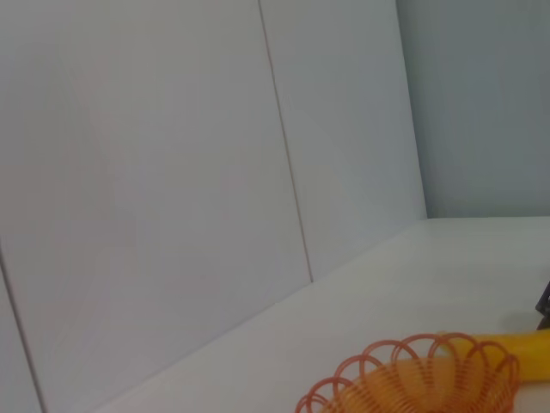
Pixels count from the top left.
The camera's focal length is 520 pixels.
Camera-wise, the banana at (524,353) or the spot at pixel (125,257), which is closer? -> the banana at (524,353)
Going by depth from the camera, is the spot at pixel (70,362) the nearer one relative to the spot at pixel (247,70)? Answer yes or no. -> yes
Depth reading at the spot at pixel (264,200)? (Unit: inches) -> roughly 26.0 in
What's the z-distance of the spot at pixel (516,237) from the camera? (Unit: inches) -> roughly 29.9 in
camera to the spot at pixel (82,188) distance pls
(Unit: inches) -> roughly 19.2 in
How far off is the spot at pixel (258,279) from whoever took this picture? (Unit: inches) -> roughly 25.9 in
